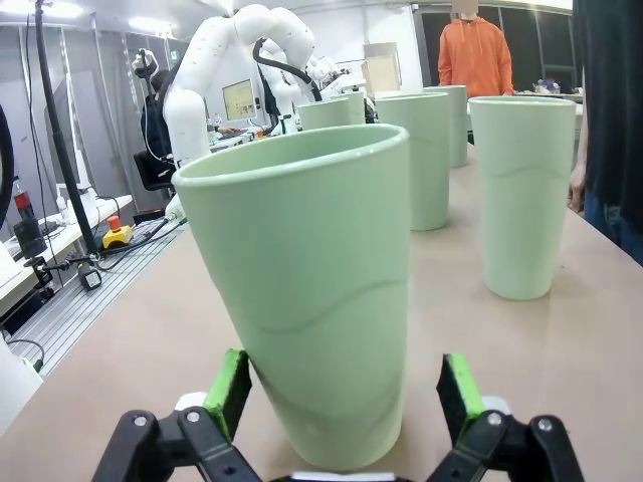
At what distance from the camera does pixel (431, 270) appear?
(A) 312 mm
(B) 554 mm
Answer: A
I'd like the distance from the camera to pixel (253, 267).
(A) 96 mm
(B) 59 mm
(C) 261 mm
(D) 159 mm
Answer: A
Give the depth of pixel (239, 363) relative to the camera.
(A) 63 mm
(B) 32 mm
(C) 243 mm
(D) 124 mm
Answer: D
Estimate how far from the lens pixel (524, 385) is.
(A) 85 mm
(B) 350 mm
(C) 709 mm
(D) 173 mm
Answer: D
What's the distance from my viewpoint to pixel (291, 198)?
(A) 83 mm
(B) 124 mm
(C) 38 mm
(D) 56 mm
Answer: A
Which sits in front relative to the camera, pixel (599, 392) or pixel (353, 267)?
(A) pixel (353, 267)
(B) pixel (599, 392)
Answer: A
what is distance between pixel (599, 392) and pixel (431, 270)
(A) 88 mm
(B) 185 mm
Answer: B
